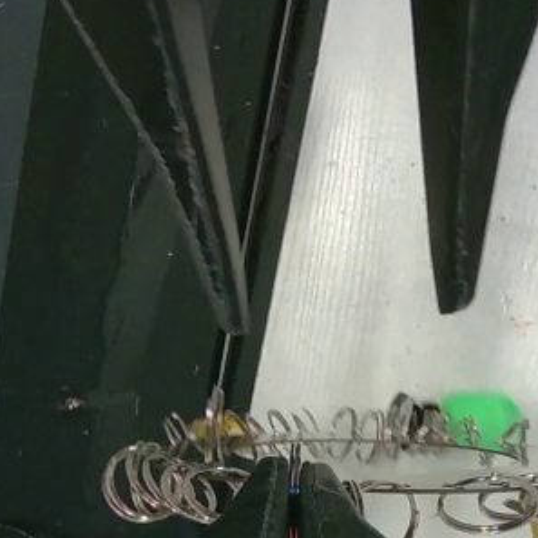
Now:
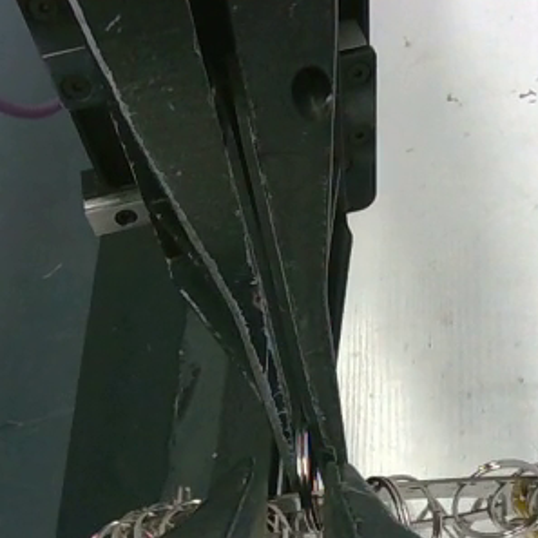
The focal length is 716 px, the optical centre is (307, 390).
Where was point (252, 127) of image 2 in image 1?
moved
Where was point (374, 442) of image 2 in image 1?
[338, 263]
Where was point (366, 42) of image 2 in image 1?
moved
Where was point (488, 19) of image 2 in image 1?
out of view
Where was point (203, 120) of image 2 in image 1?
moved
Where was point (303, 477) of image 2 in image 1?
moved
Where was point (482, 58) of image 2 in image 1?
out of view
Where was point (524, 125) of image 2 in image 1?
out of view
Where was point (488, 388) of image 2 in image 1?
hidden
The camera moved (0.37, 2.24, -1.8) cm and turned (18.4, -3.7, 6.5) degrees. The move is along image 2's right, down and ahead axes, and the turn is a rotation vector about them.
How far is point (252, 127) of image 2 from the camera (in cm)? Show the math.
In image 1: it moved, so can't triangulate
Depth ~ 13.5 cm
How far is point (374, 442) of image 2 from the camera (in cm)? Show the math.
In image 1: (338, 263)
Lens distortion: small
Without the rotation = (338, 263) rotated by (-18.4, 3.7, -6.5) degrees = (383, 489)
Shift in y = 489 - 442 = 47 px
Pixels from centre = 489 - 390 = 99 px
Depth = (focal length * move down - pixels from centre * move ahead) / shift = (716 * 2.24 - 99 * (-1.8)) / 47 = (1603.84 - (-178.2)) / 47 = 1782.04 / 47 = 37.9 cm
